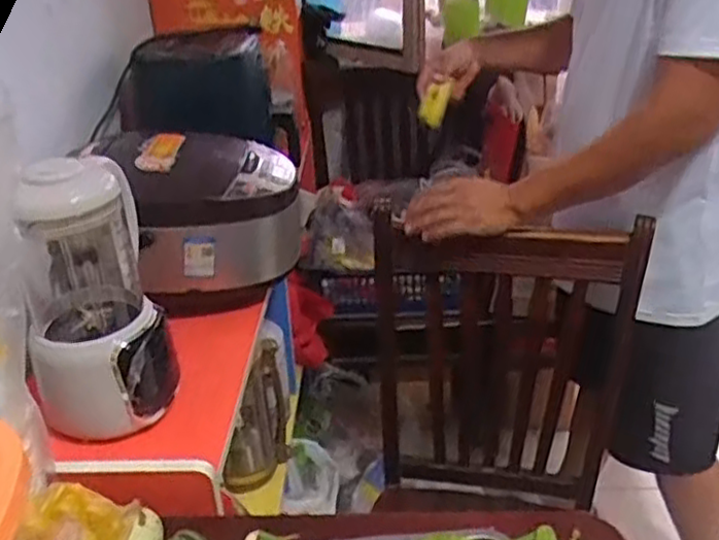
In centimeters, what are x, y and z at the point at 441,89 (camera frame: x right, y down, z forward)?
(13.7, -30.3, 121.9)

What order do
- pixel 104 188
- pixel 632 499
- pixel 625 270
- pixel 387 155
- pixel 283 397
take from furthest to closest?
1. pixel 387 155
2. pixel 632 499
3. pixel 283 397
4. pixel 625 270
5. pixel 104 188

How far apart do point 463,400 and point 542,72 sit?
756 mm

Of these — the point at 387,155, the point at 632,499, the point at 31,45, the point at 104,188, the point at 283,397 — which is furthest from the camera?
the point at 387,155

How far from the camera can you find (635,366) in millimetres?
1161

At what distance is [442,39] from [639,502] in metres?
1.220

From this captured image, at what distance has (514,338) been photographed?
5.048 ft

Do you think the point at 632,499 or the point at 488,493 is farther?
the point at 632,499

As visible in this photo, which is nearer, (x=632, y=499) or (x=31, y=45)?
(x=31, y=45)

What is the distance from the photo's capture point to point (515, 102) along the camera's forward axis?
161.0cm

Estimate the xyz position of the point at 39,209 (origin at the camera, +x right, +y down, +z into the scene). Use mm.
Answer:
(-330, -62, 750)

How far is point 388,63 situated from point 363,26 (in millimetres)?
179

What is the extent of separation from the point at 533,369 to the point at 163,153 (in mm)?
947

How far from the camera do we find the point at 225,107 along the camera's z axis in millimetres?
1384

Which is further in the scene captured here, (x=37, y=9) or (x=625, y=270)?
(x=37, y=9)

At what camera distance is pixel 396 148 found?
1.836m

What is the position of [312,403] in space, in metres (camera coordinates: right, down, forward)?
(-0.101, 0.287, 1.564)

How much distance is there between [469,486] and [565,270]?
0.428 metres

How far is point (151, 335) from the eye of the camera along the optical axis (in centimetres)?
86.7

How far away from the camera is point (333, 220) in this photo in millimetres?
1801

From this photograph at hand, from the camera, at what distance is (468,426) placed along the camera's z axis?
69.10 inches

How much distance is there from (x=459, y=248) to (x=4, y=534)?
2.318ft

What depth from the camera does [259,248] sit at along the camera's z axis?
41.87 inches
